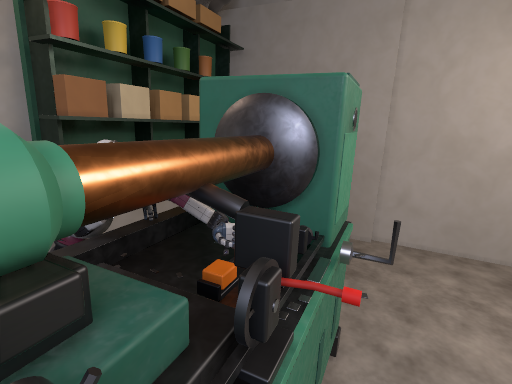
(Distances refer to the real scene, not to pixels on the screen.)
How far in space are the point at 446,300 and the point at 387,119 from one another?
2.038m

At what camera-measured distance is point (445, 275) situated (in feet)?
9.973

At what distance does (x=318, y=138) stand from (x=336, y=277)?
716 mm

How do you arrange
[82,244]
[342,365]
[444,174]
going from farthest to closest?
[444,174], [342,365], [82,244]

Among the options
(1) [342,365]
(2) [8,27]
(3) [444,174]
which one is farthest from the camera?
(3) [444,174]

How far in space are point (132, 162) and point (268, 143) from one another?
2.542ft

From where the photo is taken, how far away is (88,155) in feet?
1.849

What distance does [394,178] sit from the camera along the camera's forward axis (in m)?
3.645

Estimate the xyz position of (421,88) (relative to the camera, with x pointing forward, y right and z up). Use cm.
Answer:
(333.9, 190.9, 119.4)

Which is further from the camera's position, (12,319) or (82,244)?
(82,244)

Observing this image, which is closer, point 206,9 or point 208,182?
point 208,182

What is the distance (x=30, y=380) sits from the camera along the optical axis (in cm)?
33.4

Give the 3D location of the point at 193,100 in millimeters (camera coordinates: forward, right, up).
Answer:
(3242, -700, 1025)

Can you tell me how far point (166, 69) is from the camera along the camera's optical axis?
2825mm

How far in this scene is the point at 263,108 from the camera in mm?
1334

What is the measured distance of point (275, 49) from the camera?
3.870 m

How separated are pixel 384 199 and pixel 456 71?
161.9cm

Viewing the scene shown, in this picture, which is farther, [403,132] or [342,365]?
[403,132]

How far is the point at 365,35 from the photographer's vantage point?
338.9 cm

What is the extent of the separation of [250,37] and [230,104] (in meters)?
3.005

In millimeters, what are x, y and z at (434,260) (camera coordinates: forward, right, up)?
(3378, 2083, -799)

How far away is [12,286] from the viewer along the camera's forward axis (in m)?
0.399

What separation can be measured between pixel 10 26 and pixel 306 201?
8.053ft
